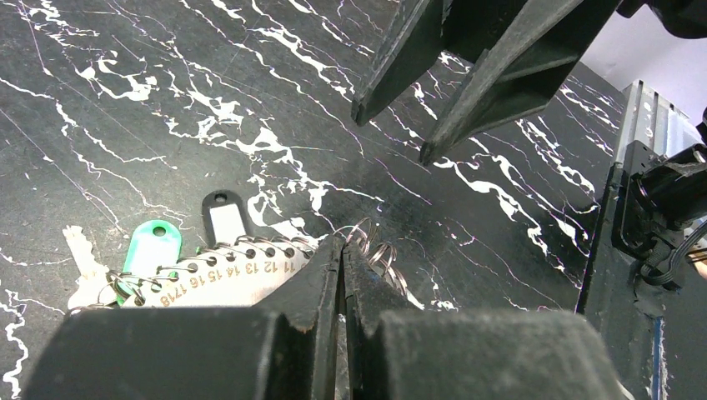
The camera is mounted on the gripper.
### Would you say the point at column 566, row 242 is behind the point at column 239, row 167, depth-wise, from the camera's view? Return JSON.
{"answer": true}

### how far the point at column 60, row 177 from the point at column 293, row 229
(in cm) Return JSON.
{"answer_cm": 12.0}

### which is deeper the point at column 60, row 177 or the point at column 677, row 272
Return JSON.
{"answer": "point at column 677, row 272"}

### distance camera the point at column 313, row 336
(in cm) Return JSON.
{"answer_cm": 4.9}

